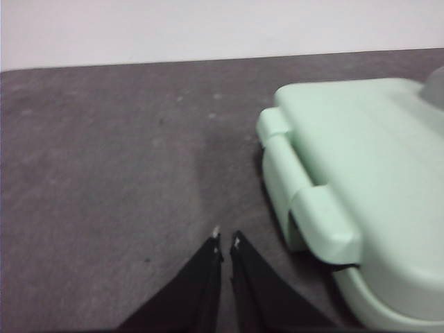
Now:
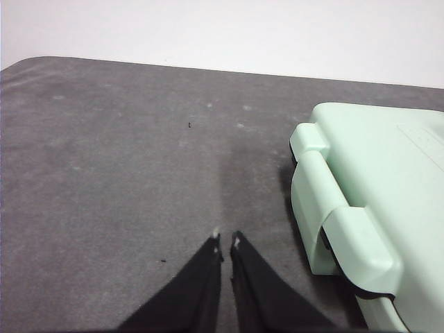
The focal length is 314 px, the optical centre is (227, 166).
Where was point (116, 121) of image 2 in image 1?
[88, 127]
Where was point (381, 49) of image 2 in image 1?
[344, 19]
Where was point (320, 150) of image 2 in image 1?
[284, 134]
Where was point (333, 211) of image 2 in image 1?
[297, 194]
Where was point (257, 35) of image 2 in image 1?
[219, 20]
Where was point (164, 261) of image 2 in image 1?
[148, 260]
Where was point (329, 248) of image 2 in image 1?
[298, 227]
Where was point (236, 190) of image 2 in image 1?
[213, 181]
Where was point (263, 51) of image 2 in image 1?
[227, 36]
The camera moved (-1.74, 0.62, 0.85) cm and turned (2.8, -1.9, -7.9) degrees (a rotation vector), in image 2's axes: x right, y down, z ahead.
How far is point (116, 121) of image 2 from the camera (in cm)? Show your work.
In image 1: (88, 127)
Lens distortion: small
Corrected for the turn = (88, 127) rotated by (-2.8, 1.9, 7.9) degrees = (107, 125)
Shift in x = 107 − 116 = -9 px, too small to triangulate
Depth ≈ 44.3 cm
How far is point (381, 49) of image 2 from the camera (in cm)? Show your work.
In image 1: (344, 19)
Lens distortion: small
Corrected for the turn = (344, 19) rotated by (-2.8, 1.9, 7.9) degrees = (372, 53)
Shift in x = 372 − 381 = -9 px, too small to triangulate
Depth ≈ 68.1 cm
